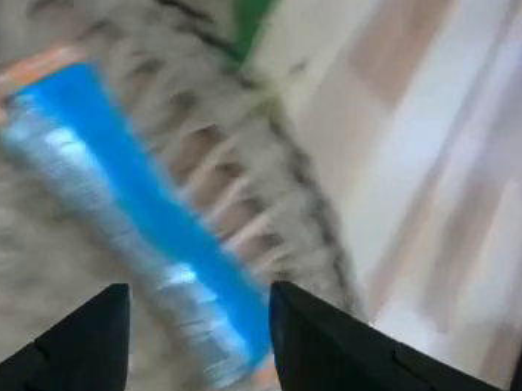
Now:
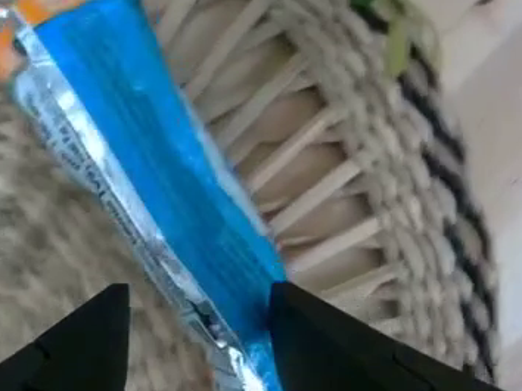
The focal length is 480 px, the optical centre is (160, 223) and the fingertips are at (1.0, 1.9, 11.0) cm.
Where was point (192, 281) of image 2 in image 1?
[164, 262]
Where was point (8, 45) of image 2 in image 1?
out of view
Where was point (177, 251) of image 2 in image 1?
[151, 242]
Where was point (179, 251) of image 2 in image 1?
[152, 242]
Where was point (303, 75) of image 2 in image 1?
[198, 121]
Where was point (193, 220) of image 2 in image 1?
[157, 220]
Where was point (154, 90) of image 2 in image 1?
[115, 133]
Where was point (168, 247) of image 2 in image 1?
[145, 240]
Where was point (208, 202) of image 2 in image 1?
[163, 210]
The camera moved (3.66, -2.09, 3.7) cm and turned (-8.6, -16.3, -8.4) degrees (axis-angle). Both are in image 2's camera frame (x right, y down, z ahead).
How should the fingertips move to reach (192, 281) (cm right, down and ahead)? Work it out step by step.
In image 1: (164, 262)
Lens distortion: small
With the camera's turn undone = (164, 262) rotated by (8.6, 16.3, 8.4) degrees = (304, 200)
Parallax in x = 304 − 192 = 112 px
Pixels from centre = 304 − 160 = 144 px
Depth = (focal length × move right − pixels from centre × move ahead) ÷ parallax = (480 × 3.66 − 144 × 3.7) ÷ 112 = (1756.8 − 532.8) ÷ 112 = 1224 ÷ 112 = 10.9 cm
Right of the camera = (x − centre x) × depth ÷ focal length = (192 − 160) × 10.9 ÷ 480 = 0.7 cm
Down from the camera = (y − centre y) × depth ÷ focal length = (281 − 223) × 10.9 ÷ 480 = 1.3 cm
From the fingertips = (right, down, depth) − fingertips = (0.7, 1.3, 10.9) − (1.0, 1.9, 11.0) = (-0.3, -0.6, -0.1) cm
Between the fingers? yes
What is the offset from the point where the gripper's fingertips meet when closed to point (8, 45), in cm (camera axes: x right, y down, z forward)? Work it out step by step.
In image 1: out of view, so can't triangulate
Depth ≈ 10.9 cm
Right of the camera = (x − centre x) × depth ÷ focal length = (8 − 160) × 10.9 ÷ 480 = -3.5 cm
Down from the camera = (y − centre y) × depth ÷ focal length = (45 − 223) × 10.9 ÷ 480 = -4.0 cm
From the fingertips = (right, down, depth) − fingertips = (-3.5, -4.0, 10.9) − (1.0, 1.9, 11.0) = (-4.5, -5.9, -0.1) cm
Between the fingers? no
